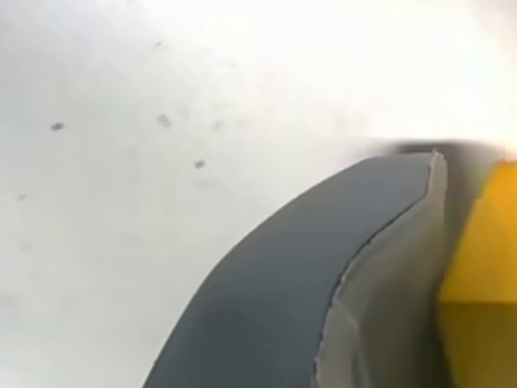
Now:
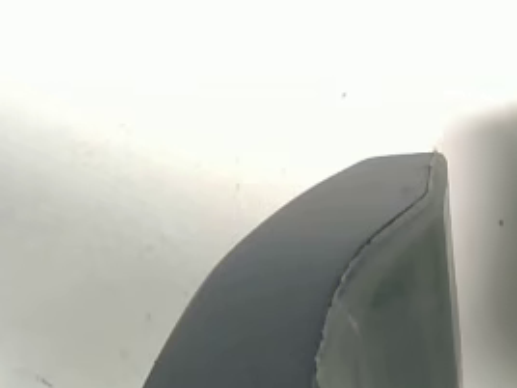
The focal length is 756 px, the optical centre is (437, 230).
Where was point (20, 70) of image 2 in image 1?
[445, 66]
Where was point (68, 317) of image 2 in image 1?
hidden
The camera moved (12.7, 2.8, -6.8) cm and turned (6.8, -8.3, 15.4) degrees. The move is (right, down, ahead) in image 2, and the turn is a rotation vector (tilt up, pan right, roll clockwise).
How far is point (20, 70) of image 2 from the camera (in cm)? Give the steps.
In image 1: (445, 66)
Lens distortion: too large to triangulate
Depth ≈ 20.1 cm
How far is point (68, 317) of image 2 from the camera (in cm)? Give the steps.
In image 1: hidden, so can't triangulate
Depth ≈ 25.3 cm
